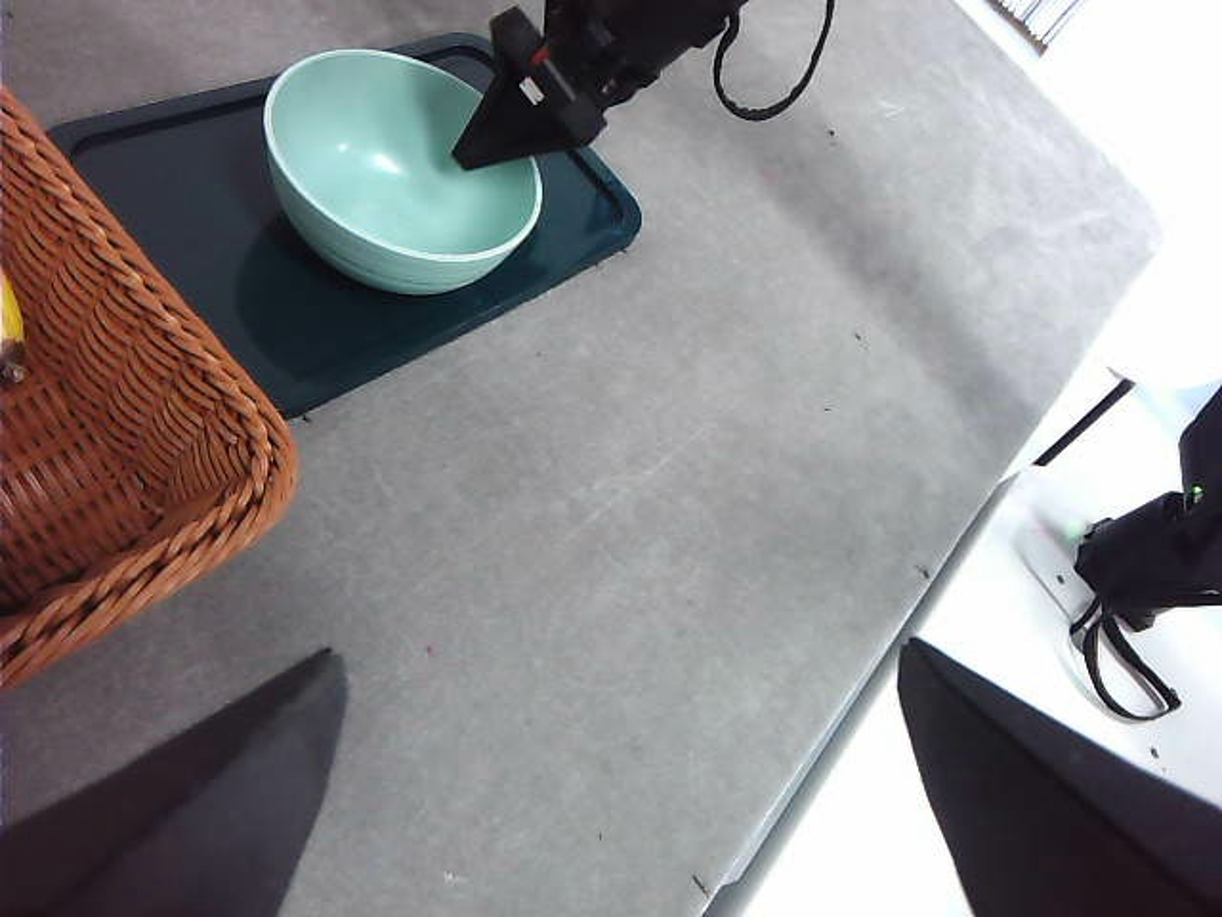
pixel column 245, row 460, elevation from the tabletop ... 0.059 m
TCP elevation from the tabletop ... 0.224 m
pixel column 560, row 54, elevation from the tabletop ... 0.107 m
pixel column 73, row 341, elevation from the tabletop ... 0.029 m
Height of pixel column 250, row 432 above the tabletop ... 0.062 m
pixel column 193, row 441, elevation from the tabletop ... 0.041 m
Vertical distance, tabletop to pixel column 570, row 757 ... 0.000 m
